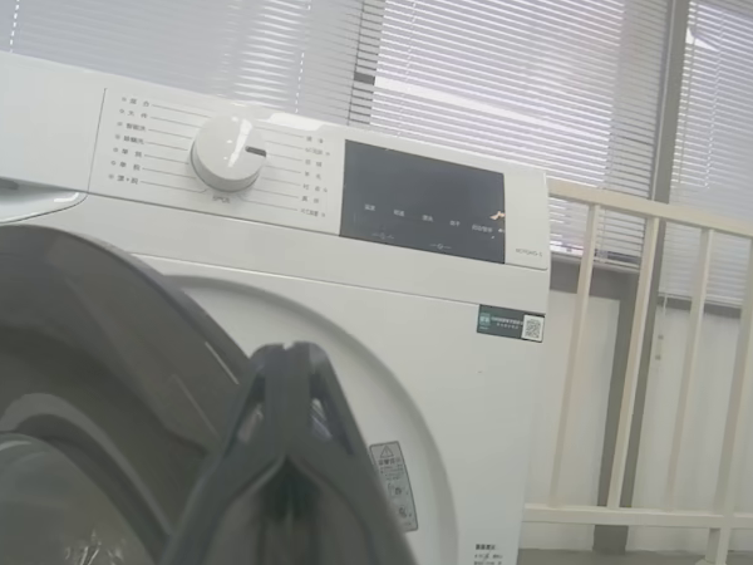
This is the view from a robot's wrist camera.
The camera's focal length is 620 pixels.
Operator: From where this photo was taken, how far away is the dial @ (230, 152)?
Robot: 443 millimeters.
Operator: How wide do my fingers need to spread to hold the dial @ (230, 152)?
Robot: 53 millimeters.
